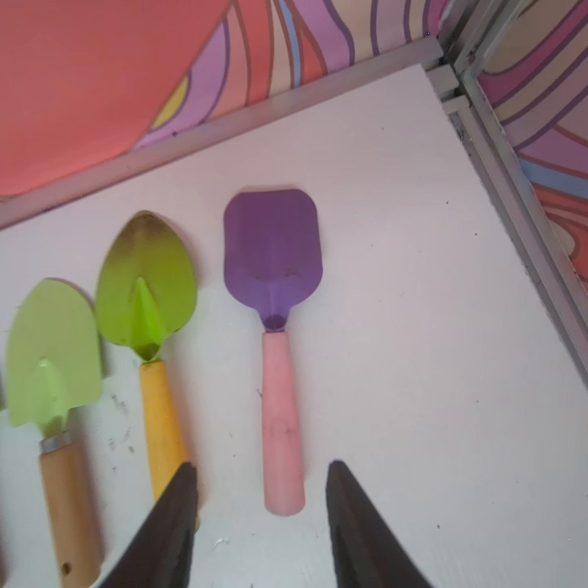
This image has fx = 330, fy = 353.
### What's the fingertip-to-target distance if the target is the purple shovel located at [271, 244]?
A: 151mm B: 74mm C: 36mm D: 18mm
A

